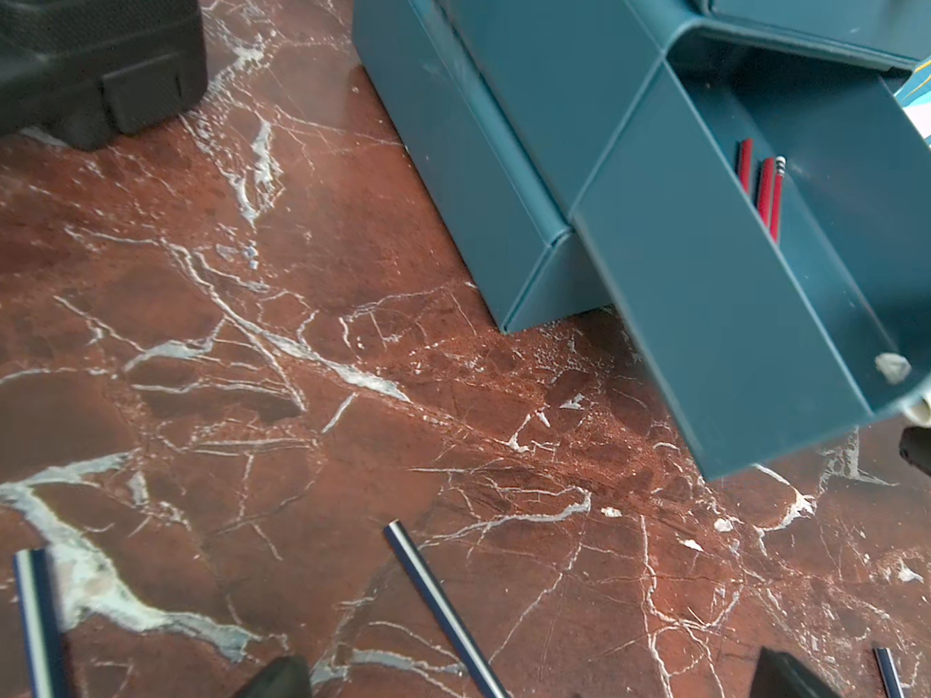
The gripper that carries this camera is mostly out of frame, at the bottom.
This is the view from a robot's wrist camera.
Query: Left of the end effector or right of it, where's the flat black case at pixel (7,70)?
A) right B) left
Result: B
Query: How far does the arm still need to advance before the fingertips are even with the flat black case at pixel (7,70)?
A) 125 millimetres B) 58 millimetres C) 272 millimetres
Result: A
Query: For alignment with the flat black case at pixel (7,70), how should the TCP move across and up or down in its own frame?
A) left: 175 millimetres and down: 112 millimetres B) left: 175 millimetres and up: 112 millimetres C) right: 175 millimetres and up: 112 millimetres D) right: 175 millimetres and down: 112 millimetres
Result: B
